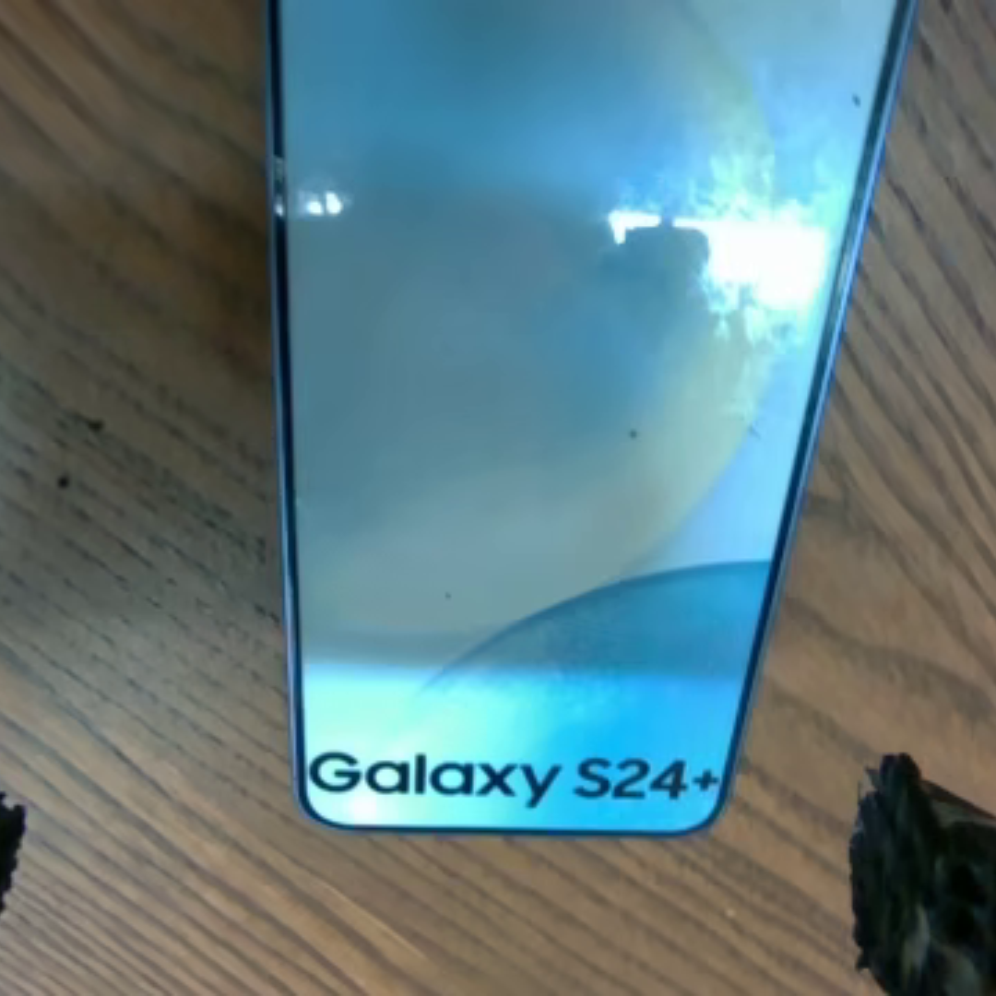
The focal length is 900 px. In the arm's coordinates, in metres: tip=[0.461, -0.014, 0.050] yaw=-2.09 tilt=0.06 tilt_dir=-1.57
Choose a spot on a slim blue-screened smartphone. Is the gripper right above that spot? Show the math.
Slim blue-screened smartphone: at (574, 167)
Going straight down, the gripper lands at: (424, 601)
Gap right in the image ~ 0.018 m
Gap up in the image ~ 0.061 m
Image right, in the arm's axes = (cos(yaw), sin(yaw)) = (cos(-2.09), sin(-2.09)) = (-0.496, -0.868)
Image up, in the arm's axes = (-sin(yaw), cos(yaw)) = (0.868, -0.496)
Move = gap right * image right + gap up * image up = 0.018 * (-0.496, -0.868) + 0.061 * (0.868, -0.496) = (0.044, -0.046) m
Goal = tip + move = (0.461, -0.014) + (0.044, -0.046) = (0.505, -0.060) m
Length of the move = sqrt(0.044**2 + (-0.046)**2) = 0.064 m
Lined up (within 0.02 m)? 0.064 >= 0.02, so no
